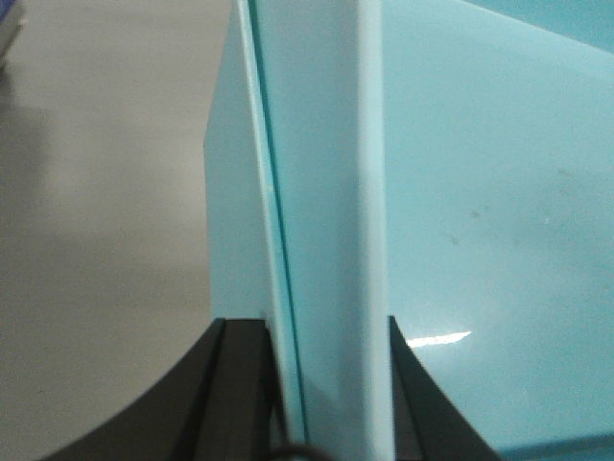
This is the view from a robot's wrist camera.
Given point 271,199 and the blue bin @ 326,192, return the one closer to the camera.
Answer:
I'd say the blue bin @ 326,192.
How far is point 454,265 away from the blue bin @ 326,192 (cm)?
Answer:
Best guess: 11.3 cm.
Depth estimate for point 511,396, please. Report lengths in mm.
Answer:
Roughly 180 mm.
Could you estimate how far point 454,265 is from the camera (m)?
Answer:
Maybe 0.186 m.
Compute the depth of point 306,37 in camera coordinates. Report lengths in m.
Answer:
It's 0.098 m away.
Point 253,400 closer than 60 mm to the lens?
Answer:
nope
